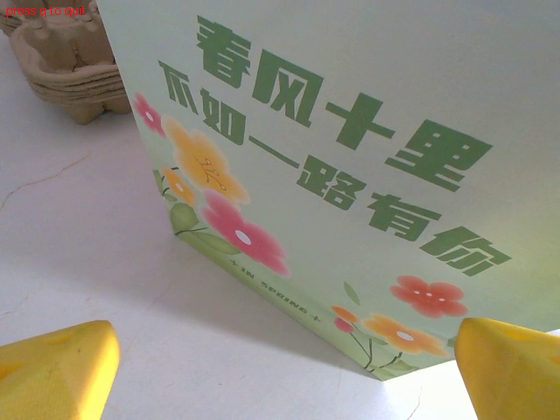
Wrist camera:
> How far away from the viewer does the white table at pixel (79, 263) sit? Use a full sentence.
The white table at pixel (79, 263) lies at roughly 27.0 cm from the camera.
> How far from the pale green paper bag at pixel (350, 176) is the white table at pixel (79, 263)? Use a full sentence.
As the crow flies, the white table at pixel (79, 263) to the pale green paper bag at pixel (350, 176) is 24.6 cm.
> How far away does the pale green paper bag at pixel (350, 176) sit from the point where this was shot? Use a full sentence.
In this image, the depth of the pale green paper bag at pixel (350, 176) is roughly 11.4 cm.
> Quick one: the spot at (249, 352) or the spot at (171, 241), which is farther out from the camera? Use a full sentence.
Checking the spot at (171, 241) against the spot at (249, 352), the farther from the camera turns out to be the spot at (171, 241).
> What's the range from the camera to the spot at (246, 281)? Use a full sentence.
From the lens, the spot at (246, 281) is about 27.2 cm away.
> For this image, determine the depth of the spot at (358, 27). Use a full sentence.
The distance between the camera and the spot at (358, 27) comes out to 7.8 cm.
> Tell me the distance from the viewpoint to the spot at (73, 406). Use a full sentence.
The spot at (73, 406) appears at a camera distance of 7.7 cm.
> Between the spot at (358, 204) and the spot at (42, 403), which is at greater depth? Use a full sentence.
Between the spot at (42, 403) and the spot at (358, 204), the one that lies farther from the camera is the spot at (358, 204).
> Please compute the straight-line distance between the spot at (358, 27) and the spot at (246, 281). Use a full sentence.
The straight-line distance between the spot at (358, 27) and the spot at (246, 281) is 22.2 cm.
